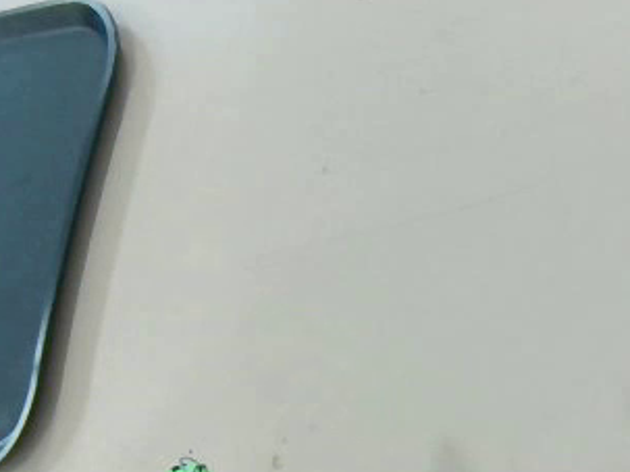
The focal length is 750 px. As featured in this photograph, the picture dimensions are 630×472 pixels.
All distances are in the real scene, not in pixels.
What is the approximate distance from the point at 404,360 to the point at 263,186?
0.10 metres

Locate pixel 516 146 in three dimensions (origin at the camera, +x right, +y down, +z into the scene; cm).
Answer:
(7.7, -3.5, 28.3)

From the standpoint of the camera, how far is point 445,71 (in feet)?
1.00

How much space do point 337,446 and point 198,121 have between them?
16.5 centimetres

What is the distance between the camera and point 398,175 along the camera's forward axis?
0.30 meters

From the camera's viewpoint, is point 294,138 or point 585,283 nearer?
point 585,283

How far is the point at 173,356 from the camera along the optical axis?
0.32 m

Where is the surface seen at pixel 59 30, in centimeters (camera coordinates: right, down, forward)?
(-15.2, -12.0, 41.5)

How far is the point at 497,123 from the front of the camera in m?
0.29

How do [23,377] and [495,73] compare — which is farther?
[23,377]

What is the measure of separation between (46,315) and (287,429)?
13.7 centimetres

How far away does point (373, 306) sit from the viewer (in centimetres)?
28.9

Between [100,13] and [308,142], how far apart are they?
0.502ft

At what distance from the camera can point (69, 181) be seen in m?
0.38

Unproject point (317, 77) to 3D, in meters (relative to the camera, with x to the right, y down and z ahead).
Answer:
(0.000, -0.070, 0.331)

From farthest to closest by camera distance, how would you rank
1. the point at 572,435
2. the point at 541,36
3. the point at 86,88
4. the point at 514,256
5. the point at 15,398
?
the point at 86,88 → the point at 15,398 → the point at 541,36 → the point at 514,256 → the point at 572,435

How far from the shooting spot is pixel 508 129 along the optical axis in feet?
0.94

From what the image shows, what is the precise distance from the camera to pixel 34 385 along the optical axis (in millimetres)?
340

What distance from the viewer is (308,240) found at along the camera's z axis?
1.016 ft

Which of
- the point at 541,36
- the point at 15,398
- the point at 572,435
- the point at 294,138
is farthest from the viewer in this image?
the point at 15,398

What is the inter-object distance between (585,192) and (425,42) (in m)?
0.10

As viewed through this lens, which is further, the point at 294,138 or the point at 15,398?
the point at 15,398

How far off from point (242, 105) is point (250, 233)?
0.208ft
